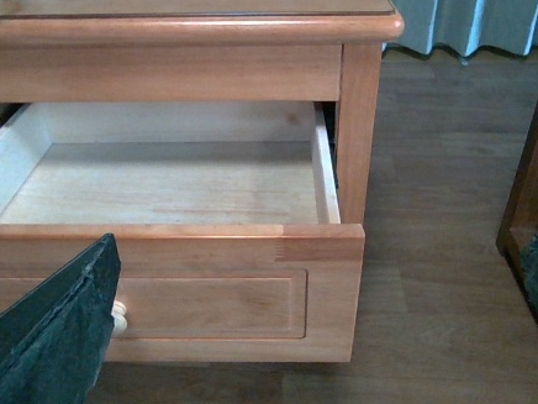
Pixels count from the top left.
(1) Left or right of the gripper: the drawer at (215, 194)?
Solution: Left.
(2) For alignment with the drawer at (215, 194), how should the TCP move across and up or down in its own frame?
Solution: It's 0.071 m left and 0.253 m down in the gripper's frame.
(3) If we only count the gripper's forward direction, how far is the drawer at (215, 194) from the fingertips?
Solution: Estimated 0.354 m.
